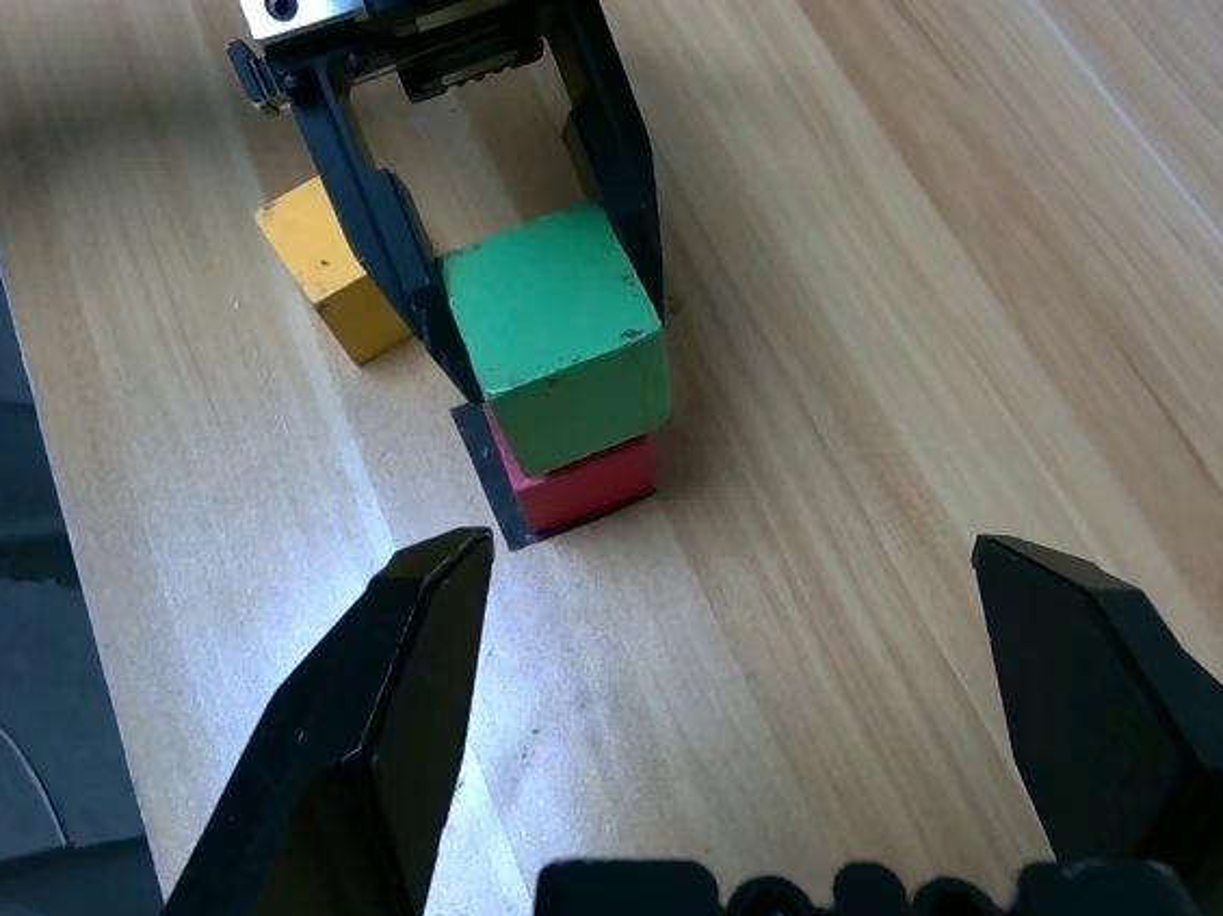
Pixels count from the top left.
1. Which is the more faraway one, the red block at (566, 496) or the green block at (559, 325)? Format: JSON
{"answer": "red block"}
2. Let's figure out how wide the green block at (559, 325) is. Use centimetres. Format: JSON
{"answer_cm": 4.0}
